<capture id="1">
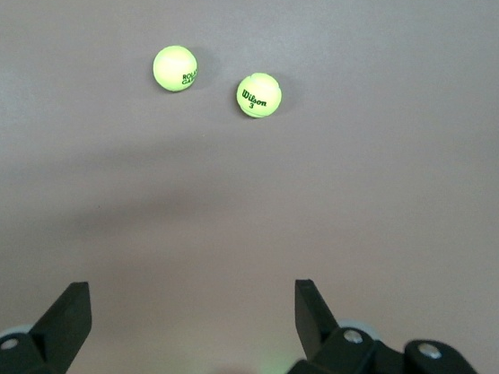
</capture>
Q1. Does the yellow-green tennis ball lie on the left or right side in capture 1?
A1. Left

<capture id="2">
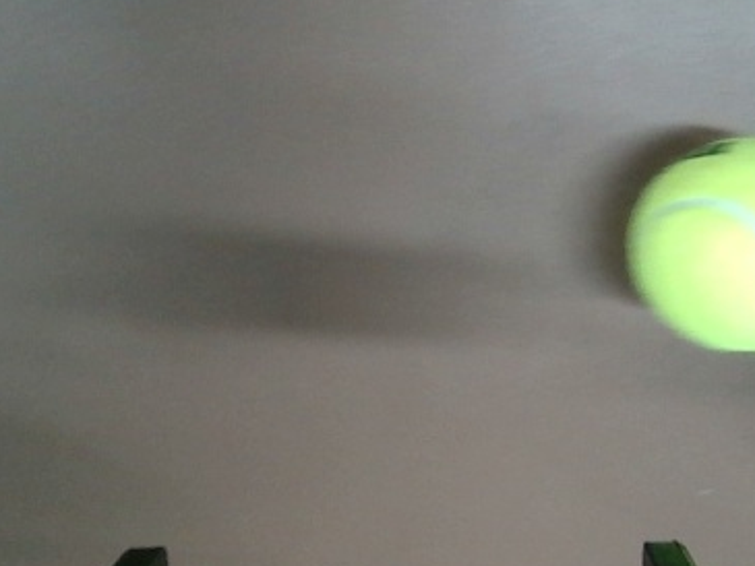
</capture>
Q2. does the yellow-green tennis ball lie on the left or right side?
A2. Right

